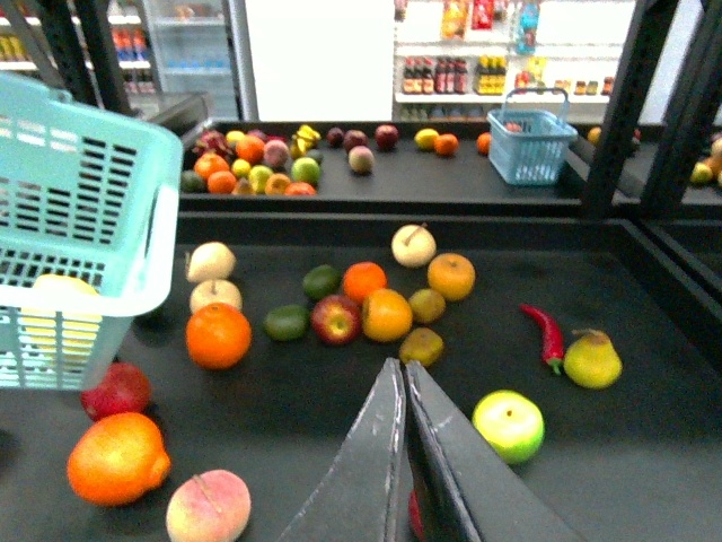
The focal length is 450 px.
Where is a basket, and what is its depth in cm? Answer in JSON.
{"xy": [113, 203], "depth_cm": 56.8}
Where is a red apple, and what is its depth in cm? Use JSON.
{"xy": [334, 318], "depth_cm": 72.5}
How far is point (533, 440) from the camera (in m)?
0.545
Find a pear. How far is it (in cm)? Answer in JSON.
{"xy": [591, 359], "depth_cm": 65.2}
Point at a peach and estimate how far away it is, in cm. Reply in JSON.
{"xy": [208, 509], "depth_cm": 45.6}
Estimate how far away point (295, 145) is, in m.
1.678
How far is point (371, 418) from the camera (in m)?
0.079
